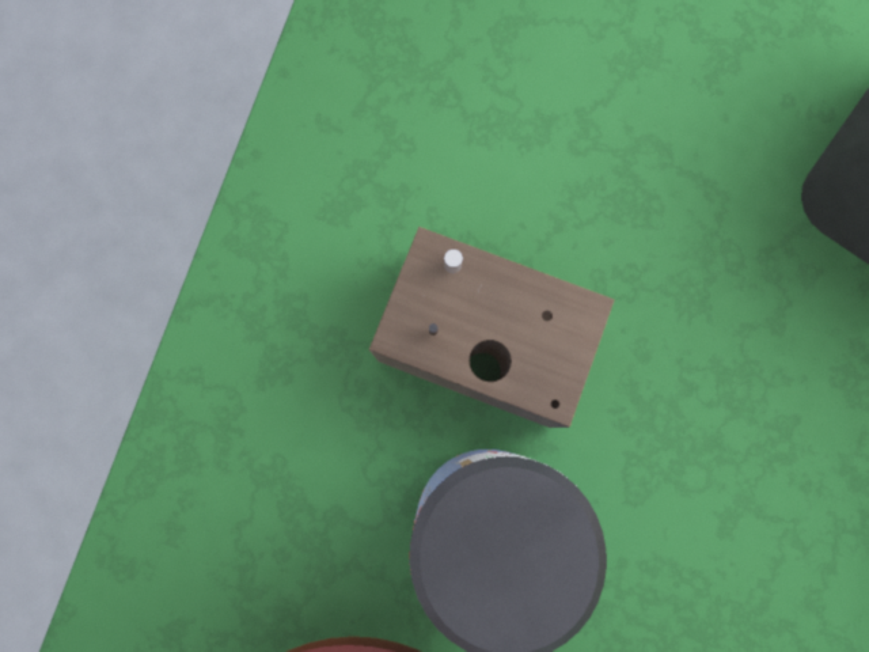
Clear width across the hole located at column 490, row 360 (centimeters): 2 cm
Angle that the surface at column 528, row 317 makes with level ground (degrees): 0 deg
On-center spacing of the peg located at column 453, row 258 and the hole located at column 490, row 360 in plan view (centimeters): 5 cm
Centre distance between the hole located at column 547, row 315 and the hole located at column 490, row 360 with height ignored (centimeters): 3 cm
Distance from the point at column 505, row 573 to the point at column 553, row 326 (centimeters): 12 cm
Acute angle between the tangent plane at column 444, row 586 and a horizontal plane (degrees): 0 deg
